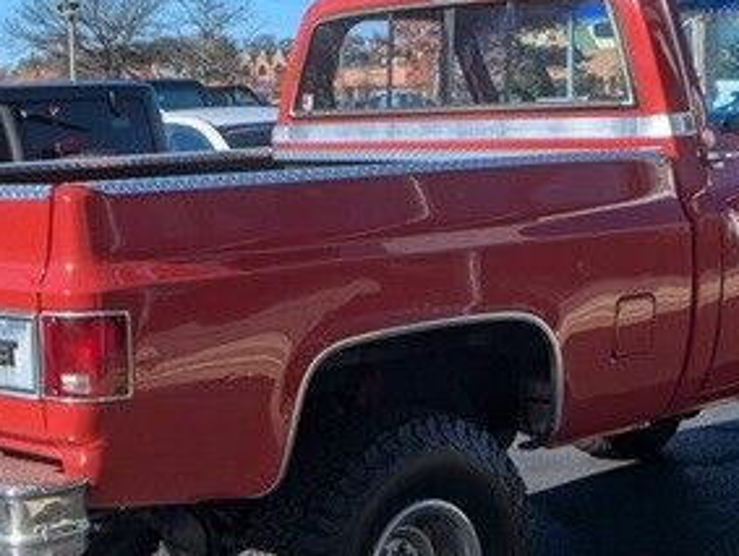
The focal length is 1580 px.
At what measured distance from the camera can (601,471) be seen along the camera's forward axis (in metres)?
7.01

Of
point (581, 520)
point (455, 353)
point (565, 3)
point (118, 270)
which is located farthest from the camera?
point (581, 520)

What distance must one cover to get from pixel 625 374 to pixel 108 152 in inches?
201

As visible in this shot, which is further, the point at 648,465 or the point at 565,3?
the point at 648,465

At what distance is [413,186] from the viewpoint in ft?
13.1

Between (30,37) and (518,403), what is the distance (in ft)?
211

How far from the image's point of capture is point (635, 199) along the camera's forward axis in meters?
4.59

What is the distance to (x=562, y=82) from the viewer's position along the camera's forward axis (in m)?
5.26

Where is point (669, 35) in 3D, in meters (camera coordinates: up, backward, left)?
(0.78, -5.02, -0.96)

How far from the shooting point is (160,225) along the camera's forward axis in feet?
11.6

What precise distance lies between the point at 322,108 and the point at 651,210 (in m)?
1.98

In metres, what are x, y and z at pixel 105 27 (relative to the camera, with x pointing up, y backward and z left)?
(10.05, -63.43, 10.56)

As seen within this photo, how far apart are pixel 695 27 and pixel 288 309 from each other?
2.13 meters

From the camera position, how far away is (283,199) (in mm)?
3733

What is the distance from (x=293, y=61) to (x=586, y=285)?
2.36 metres

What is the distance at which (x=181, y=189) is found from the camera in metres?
3.59

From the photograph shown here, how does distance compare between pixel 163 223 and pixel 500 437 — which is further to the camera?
pixel 500 437

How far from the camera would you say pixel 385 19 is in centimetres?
593

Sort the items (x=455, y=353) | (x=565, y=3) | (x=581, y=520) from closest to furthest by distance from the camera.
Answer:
(x=455, y=353) < (x=565, y=3) < (x=581, y=520)

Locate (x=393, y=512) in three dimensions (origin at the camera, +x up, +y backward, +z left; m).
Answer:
(-0.60, -4.04, -0.06)

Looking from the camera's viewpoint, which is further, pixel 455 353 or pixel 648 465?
pixel 648 465

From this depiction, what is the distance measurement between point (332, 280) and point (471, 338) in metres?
0.57

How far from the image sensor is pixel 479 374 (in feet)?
14.9
